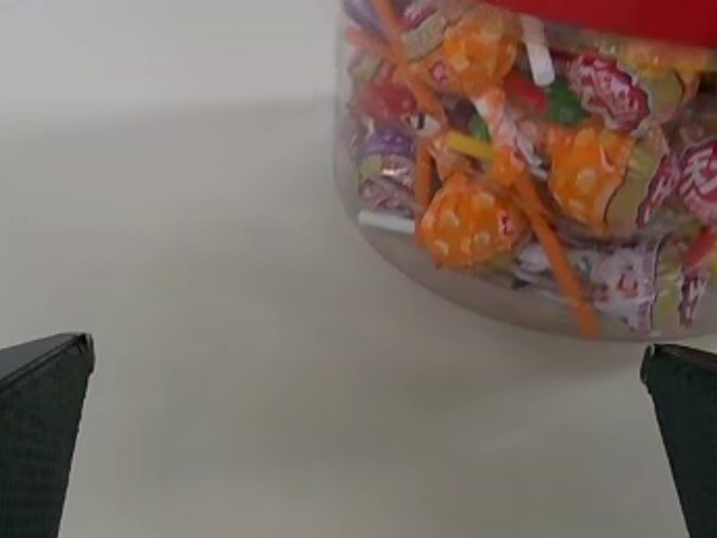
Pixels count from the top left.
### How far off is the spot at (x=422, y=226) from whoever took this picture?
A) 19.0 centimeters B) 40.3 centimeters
A

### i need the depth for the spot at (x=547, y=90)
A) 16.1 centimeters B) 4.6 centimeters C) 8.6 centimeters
A

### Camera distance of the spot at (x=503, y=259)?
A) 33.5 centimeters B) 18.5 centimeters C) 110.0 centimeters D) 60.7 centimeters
B

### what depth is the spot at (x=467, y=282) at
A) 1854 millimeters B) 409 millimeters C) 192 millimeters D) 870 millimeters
C

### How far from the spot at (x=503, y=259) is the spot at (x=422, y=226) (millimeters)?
20 millimeters

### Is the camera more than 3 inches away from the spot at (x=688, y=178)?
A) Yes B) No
A

